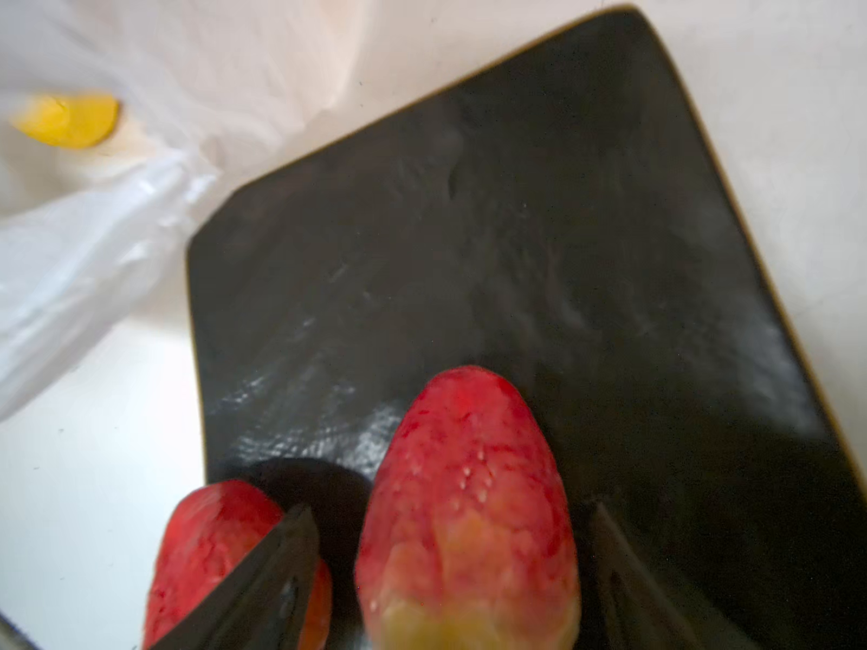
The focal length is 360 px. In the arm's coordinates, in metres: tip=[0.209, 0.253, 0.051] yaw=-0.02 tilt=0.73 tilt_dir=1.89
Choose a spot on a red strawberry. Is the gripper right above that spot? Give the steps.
Red strawberry: pixel (462, 494)
Where the gripper would land: (448, 524)
Gap right in the picture ≈ 0.007 m
Gap up in the picture ≈ 0.009 m
Picture right, in the arm's axes = (cos(yaw), sin(yaw)) = (cos(-0.02), sin(-0.02)) = (1.000, -0.020)
Picture up, in the arm's axes = (-sin(yaw), cos(yaw)) = (0.020, 1.000)
Move = gap right × picture right + gap up × picture up = 0.007 × (1.000, -0.020) + 0.009 × (0.020, 1.000) = (0.007, 0.009) m
Goal = tip + move = (0.209, 0.253) + (0.007, 0.009) = (0.216, 0.262) m
Length of the move = √(0.007² + 0.009²) = 0.011 m
Lined up (within 0.02 m)? 0.011 < 0.02, so yes
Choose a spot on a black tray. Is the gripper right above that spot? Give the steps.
Black tray: pixel (541, 225)
Where the gripper would land: (448, 524)
Gap right in the picture ≈ 0.027 m
Gap up in the picture ≈ 0.084 m
Picture right, in the arm's axes = (cos(yaw), sin(yaw)) = (cos(-0.02), sin(-0.02)) = (1.000, -0.020)
Picture up, in the arm's axes = (-sin(yaw), cos(yaw)) = (0.020, 1.000)
Move = gap right × picture right + gap up × picture up = 0.027 × (1.000, -0.020) + 0.084 × (0.020, 1.000) = (0.029, 0.083) m
Goal = tip + move = (0.209, 0.253) + (0.029, 0.083) = (0.238, 0.336) m
Length of the move = √(0.029² + 0.083²) = 0.088 m
Lined up (within 0.02 m)? 0.088 ≥ 0.02, so no
